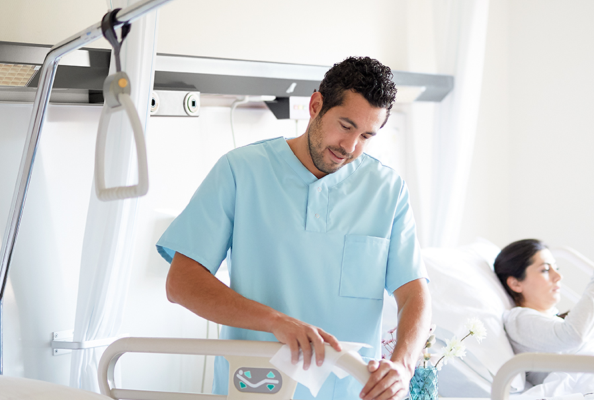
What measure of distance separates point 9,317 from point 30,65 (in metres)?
0.68

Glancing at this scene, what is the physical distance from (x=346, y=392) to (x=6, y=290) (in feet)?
3.41

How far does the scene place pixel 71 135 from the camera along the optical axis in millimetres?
2756

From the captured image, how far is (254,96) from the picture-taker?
319 cm

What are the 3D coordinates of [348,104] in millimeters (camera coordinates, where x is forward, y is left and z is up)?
(1981, -110, 203)

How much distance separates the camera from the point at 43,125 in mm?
2526

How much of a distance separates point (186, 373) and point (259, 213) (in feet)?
3.99

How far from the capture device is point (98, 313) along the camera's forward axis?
250 cm

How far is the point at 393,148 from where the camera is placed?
399 cm

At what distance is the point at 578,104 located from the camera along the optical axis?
4.64 m

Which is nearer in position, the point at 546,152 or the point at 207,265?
the point at 207,265

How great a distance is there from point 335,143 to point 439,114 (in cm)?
201

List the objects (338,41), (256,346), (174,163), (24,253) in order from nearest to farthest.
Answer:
1. (256,346)
2. (24,253)
3. (174,163)
4. (338,41)

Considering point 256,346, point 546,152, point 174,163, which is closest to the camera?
point 256,346

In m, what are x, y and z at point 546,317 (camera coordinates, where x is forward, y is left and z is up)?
(3.08, -0.83, -0.39)

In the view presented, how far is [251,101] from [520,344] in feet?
4.13

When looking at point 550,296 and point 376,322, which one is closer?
point 376,322

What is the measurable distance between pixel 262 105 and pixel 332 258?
4.57 feet

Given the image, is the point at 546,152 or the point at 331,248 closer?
the point at 331,248

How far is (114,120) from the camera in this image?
7.94 ft

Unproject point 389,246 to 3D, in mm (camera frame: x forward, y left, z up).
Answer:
(2163, -215, -108)

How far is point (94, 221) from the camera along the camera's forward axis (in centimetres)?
247

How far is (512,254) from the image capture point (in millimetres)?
3372
